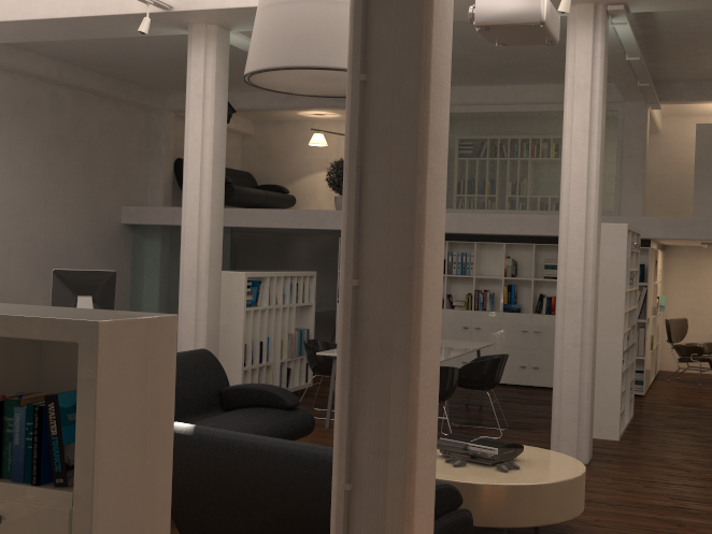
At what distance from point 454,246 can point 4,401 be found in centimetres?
1390

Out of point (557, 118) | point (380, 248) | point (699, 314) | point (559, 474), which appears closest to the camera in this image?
point (380, 248)

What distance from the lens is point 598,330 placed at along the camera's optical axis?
467 inches

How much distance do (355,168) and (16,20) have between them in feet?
30.1

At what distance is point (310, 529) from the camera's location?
5235 mm

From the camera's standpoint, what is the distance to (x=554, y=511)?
23.0ft

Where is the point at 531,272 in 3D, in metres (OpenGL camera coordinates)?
(3.10, -0.09, -16.75)

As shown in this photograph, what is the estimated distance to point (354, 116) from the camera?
14.6ft

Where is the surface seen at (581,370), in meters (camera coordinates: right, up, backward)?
(2.45, -1.12, -10.30)

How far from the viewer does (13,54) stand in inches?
608

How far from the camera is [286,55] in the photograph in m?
7.57

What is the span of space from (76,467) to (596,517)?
575 cm

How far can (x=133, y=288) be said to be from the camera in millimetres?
19269

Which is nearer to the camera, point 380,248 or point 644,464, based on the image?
point 380,248

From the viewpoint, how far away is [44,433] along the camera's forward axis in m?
3.66

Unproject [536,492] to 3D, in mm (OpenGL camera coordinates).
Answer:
(1317, -1650, -6936)

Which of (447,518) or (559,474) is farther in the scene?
(559,474)

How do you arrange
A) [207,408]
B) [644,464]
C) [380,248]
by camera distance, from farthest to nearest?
[644,464]
[207,408]
[380,248]

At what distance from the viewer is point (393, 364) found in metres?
4.37

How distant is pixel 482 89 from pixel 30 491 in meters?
14.6

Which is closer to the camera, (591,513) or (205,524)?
(205,524)

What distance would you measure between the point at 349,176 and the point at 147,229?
50.1 feet

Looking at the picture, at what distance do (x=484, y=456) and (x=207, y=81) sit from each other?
659cm
